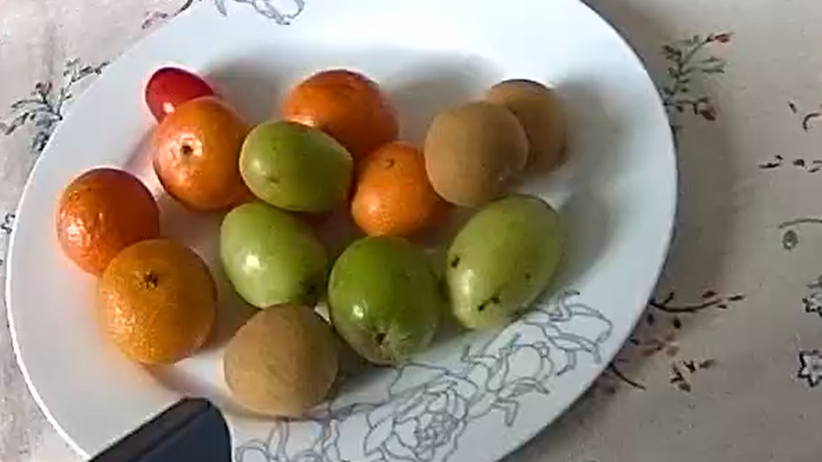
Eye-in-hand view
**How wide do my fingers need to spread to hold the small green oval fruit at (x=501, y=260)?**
2.6 cm

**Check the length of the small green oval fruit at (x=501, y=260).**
3.7 cm

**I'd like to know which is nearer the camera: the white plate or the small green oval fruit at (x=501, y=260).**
the small green oval fruit

